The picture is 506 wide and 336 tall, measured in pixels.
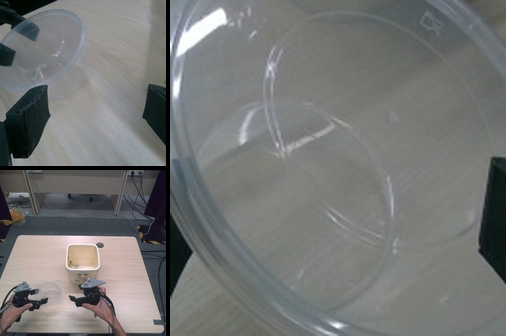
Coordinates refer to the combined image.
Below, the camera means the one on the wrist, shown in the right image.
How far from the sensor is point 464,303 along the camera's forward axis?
17.4 centimetres

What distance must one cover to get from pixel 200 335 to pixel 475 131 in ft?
0.552

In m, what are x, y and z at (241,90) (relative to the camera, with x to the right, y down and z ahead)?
(-0.045, -0.036, 0.192)

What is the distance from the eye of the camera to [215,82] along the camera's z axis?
0.187 meters

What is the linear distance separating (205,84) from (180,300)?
3.67 inches

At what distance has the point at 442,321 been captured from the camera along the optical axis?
0.549 feet

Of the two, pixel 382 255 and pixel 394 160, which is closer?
pixel 382 255

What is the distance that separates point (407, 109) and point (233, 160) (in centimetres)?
9.7

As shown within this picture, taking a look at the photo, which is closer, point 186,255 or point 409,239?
point 186,255

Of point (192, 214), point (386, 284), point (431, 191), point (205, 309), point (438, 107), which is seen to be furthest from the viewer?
point (438, 107)

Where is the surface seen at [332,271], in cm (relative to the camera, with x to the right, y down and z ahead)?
(-0.3, 4.0, 16.5)

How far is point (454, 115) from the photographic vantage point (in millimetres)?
231

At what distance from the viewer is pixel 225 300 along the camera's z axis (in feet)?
0.481

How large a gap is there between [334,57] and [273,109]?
0.166ft

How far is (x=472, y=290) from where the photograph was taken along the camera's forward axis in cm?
17.8

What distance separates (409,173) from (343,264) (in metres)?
0.058

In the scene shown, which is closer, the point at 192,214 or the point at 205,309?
the point at 192,214

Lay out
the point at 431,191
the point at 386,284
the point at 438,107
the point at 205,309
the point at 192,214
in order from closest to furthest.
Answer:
1. the point at 192,214
2. the point at 205,309
3. the point at 386,284
4. the point at 431,191
5. the point at 438,107

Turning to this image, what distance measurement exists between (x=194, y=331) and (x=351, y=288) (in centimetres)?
5.9

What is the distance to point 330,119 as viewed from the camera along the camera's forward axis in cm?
20.2

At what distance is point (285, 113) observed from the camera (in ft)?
0.642

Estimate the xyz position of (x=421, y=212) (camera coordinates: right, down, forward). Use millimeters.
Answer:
(37, 20, 192)

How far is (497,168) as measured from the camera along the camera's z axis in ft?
0.316
